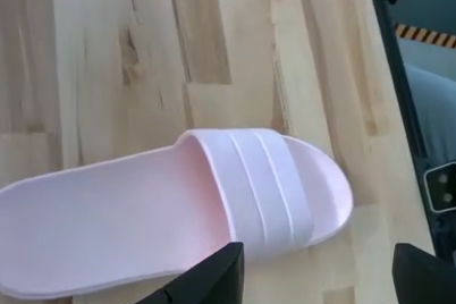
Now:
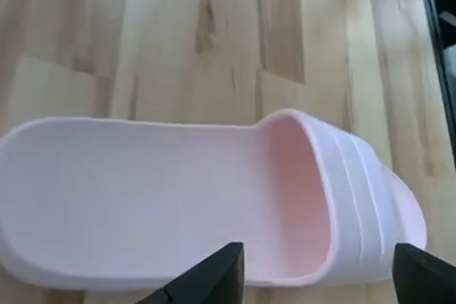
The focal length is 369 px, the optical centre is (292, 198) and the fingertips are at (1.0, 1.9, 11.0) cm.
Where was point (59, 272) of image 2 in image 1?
[45, 292]
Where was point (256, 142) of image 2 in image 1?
[177, 159]
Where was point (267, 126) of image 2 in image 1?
[182, 145]
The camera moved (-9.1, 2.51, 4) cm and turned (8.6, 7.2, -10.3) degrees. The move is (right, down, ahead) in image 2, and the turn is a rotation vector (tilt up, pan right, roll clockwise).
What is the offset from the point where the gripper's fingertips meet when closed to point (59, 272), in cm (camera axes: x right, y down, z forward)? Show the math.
Match in image 1: (45, 292)
Lens distortion: small
With the camera's turn undone = (45, 292) rotated by (-8.6, -7.2, 10.3) degrees = (-63, 309)
Disparity in x = -63 - 59 = -122 px
Pixels from centre = -63 - 292 = -355 px
Depth = (focal length * move right - pixels from centre * move ahead) / disparity = (369 * (-9.1) - (-355) * 4) / (-122) = (-3357.9 - (-1420)) / (-122) = -1937.9 / (-122) = 15.9 cm
Right of the camera: about -10.2 cm
Down from the camera: about 3.2 cm
Offset = (right, down, depth) - fingertips = (-10.2, 3.2, 15.9) - (1.0, 1.9, 11.0) = (-11.2, 1.3, 4.9) cm
Between the fingers? no
